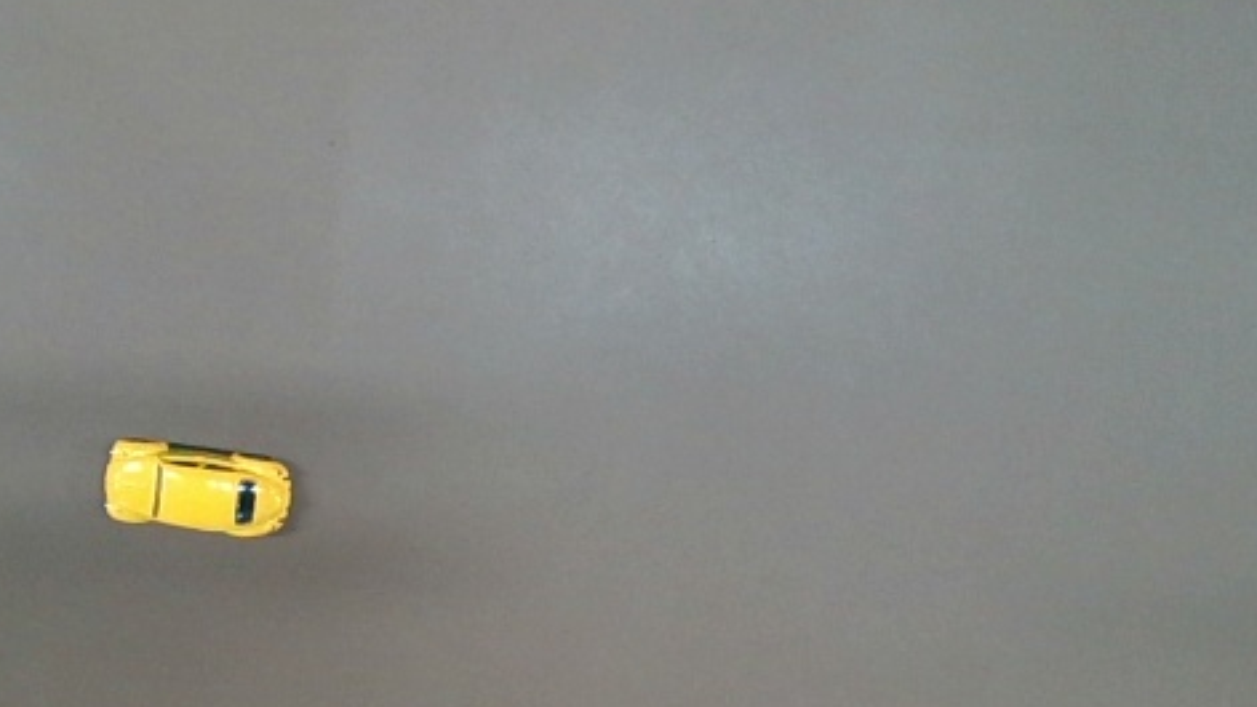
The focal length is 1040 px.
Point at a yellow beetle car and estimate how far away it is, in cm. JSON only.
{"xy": [169, 484], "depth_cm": 56.7}
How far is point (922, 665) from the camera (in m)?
0.617
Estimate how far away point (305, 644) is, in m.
0.618
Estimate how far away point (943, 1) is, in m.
0.579
